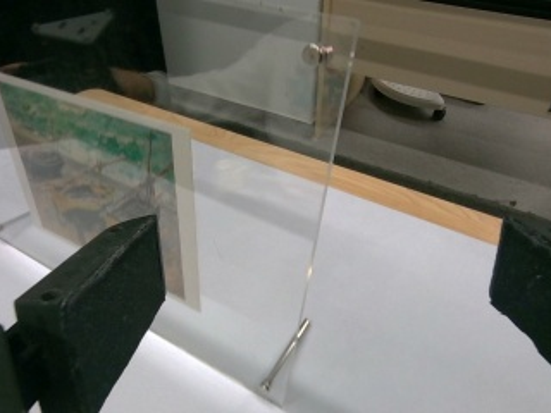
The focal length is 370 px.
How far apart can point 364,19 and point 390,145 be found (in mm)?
531

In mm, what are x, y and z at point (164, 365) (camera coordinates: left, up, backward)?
(81, -117, -278)

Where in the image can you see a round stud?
(314, 54)

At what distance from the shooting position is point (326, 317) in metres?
0.307

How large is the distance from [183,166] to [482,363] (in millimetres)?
261

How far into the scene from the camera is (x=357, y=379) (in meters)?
0.268

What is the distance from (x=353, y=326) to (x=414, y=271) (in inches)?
3.36

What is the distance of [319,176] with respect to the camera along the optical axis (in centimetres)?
17.6

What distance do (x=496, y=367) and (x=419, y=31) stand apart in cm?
119.4

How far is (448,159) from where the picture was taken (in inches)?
59.20

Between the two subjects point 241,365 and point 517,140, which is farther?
point 517,140

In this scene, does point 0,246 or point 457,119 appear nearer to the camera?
point 0,246

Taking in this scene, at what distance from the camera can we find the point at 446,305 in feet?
1.029

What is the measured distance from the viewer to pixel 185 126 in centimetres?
19.2

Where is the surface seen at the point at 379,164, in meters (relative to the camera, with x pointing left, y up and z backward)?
(-0.419, 0.170, -1.483)

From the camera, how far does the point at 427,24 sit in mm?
1170

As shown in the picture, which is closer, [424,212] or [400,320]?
[400,320]

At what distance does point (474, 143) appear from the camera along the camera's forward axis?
5.214ft
